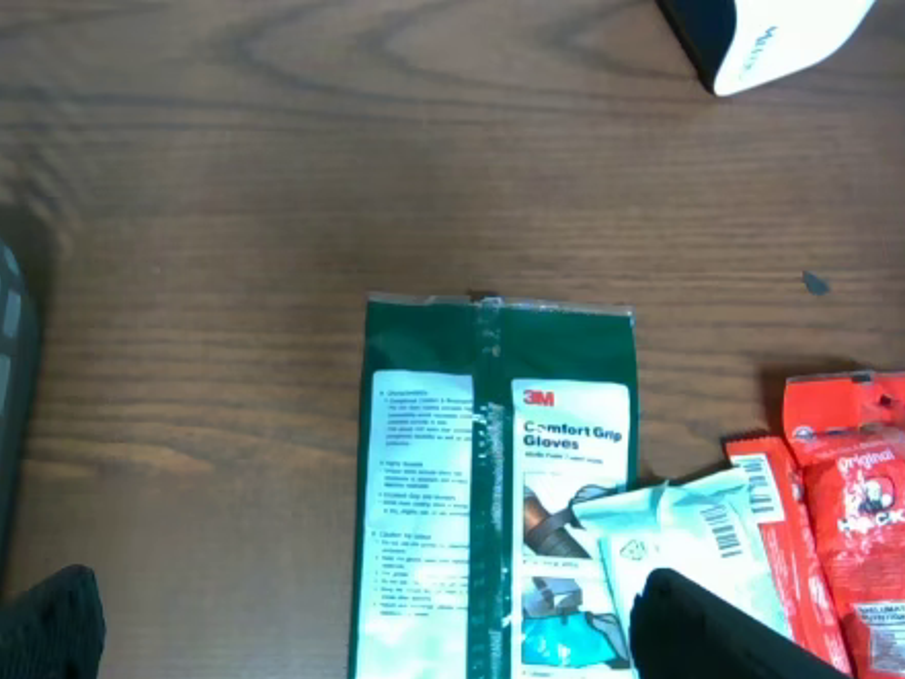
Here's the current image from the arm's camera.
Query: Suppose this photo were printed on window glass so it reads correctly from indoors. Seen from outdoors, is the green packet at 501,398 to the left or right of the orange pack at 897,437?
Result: right
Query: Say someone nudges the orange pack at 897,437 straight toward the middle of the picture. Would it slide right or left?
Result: left
